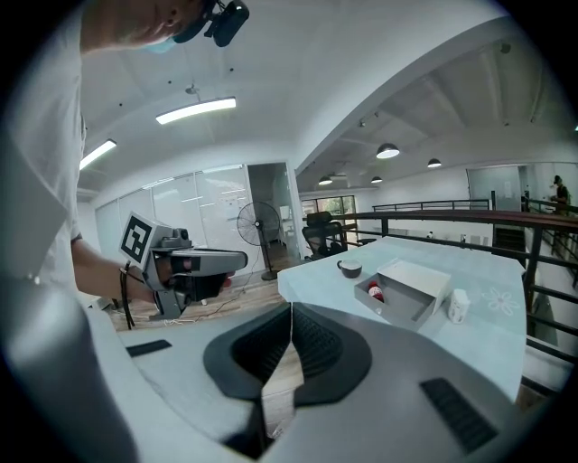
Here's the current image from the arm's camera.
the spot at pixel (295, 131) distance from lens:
2593 millimetres
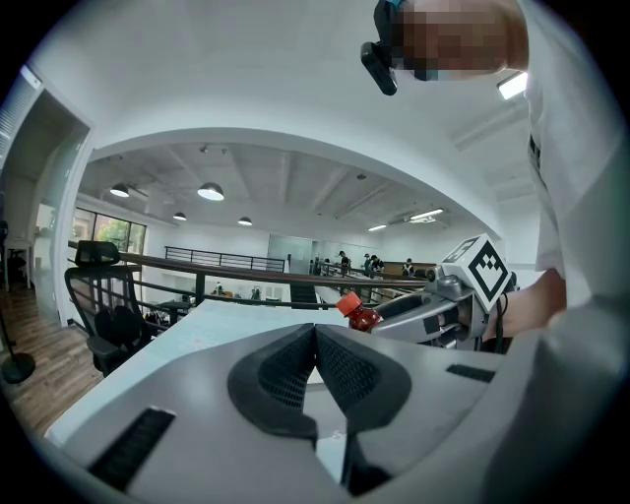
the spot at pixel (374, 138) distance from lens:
1286 millimetres
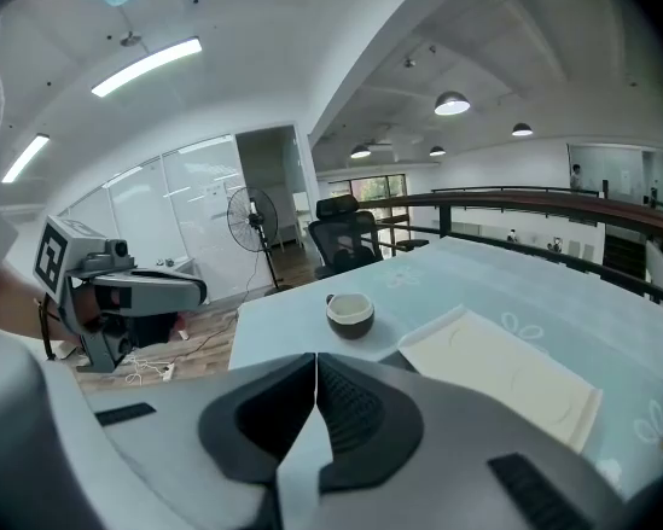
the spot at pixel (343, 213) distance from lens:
1408 millimetres
